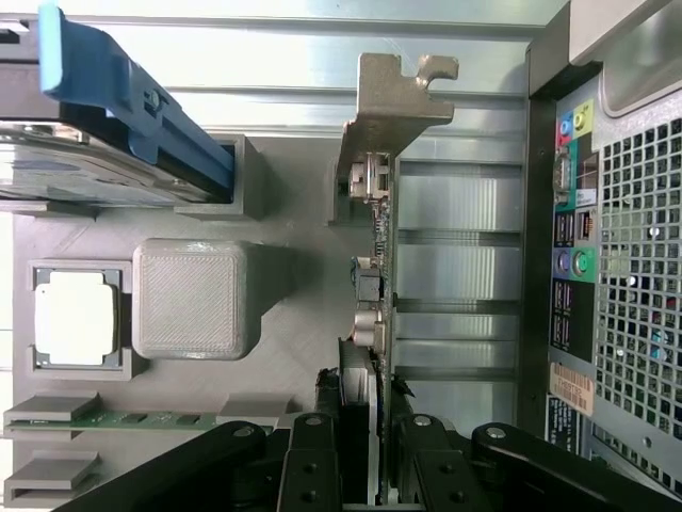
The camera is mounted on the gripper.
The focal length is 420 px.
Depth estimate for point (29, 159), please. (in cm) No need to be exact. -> 11 cm or so.
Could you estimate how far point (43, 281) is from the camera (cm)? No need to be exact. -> 22 cm from the camera.
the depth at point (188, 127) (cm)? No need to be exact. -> Estimated at 14 cm.
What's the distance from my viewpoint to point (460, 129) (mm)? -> Somewhere near 243 mm.
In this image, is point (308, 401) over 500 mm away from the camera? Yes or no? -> no
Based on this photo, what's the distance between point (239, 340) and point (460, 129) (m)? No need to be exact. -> About 0.20 m apart.
